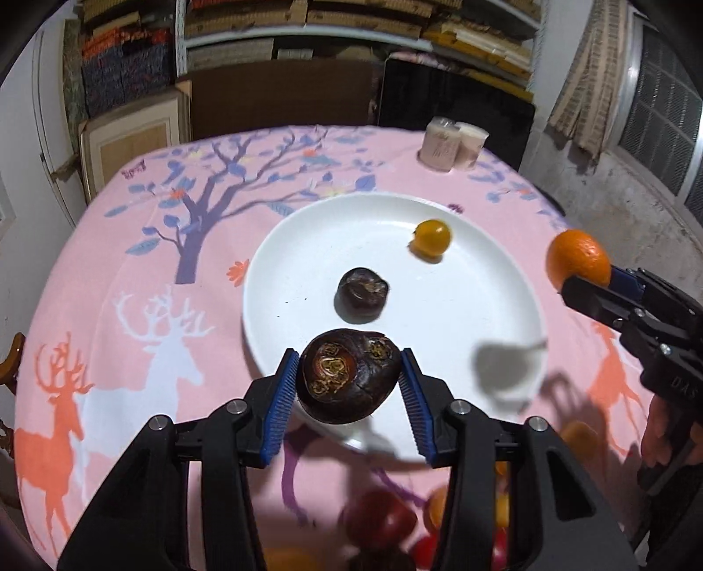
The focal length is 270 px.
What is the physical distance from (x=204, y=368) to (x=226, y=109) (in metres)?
1.20

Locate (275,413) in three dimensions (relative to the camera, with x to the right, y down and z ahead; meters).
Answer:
(-0.023, 0.040, 0.078)

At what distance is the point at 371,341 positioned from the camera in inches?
4.42

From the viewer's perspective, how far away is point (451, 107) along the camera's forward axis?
3.438ft

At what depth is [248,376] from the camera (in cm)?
17.8

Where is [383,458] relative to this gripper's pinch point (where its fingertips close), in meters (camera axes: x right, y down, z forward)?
(0.024, 0.077, 0.022)

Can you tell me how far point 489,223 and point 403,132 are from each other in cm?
34.5

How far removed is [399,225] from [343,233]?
6.5 cm

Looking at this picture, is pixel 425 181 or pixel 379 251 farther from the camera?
pixel 425 181

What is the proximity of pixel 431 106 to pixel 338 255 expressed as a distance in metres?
1.22

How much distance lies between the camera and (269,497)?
12.6cm

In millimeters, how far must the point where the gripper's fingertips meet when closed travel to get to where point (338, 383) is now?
30

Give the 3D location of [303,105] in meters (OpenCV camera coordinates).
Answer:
(-0.199, -0.828, 1.002)

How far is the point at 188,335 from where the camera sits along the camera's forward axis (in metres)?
0.19

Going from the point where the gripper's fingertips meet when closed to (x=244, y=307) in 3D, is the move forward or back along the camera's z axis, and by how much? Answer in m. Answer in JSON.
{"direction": "forward", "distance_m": 0.043}

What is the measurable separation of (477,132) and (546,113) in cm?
136.9

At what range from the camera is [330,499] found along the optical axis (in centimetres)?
13.1

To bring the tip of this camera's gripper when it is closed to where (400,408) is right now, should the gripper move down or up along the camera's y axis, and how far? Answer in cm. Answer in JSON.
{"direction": "down", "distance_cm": 4.6}

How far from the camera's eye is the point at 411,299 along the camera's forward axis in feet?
0.76

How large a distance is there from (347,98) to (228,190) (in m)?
1.04

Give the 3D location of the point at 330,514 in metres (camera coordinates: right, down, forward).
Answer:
(-0.011, 0.140, 0.124)

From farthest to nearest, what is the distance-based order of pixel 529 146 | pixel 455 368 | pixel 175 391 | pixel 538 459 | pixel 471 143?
pixel 529 146
pixel 471 143
pixel 455 368
pixel 175 391
pixel 538 459

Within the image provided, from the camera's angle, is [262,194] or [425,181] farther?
[425,181]

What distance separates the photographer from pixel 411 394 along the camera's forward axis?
0.09m

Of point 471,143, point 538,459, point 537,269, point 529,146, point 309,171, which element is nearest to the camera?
point 538,459

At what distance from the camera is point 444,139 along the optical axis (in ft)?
1.29

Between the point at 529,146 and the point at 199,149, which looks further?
the point at 529,146
